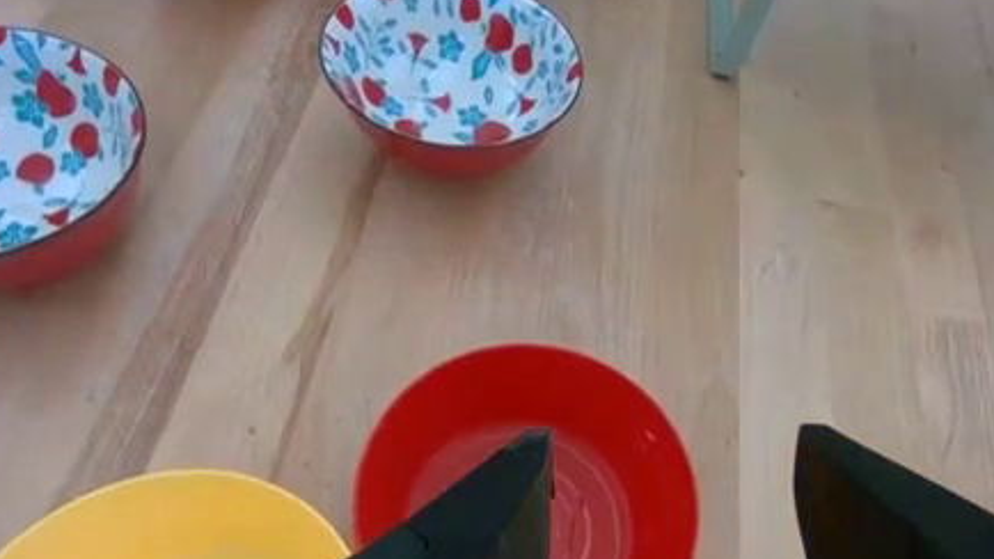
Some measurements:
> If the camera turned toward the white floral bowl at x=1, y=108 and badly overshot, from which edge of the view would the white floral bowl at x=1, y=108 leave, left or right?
right
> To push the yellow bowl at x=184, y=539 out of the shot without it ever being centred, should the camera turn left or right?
right
